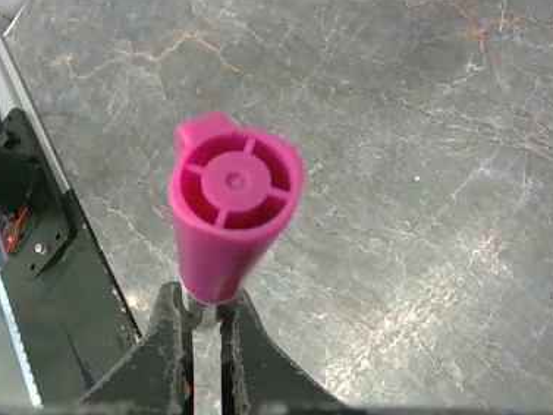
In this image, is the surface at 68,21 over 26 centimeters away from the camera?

Yep.

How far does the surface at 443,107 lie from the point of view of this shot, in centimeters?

It's about 33.8 centimeters away.

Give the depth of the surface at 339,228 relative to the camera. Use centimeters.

Roughly 35.3 centimeters from the viewpoint.

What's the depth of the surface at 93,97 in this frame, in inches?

20.9 inches, roughly.

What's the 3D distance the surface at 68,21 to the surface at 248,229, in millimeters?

Somewhere around 592 millimeters.

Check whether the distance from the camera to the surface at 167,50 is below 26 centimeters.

Nope.

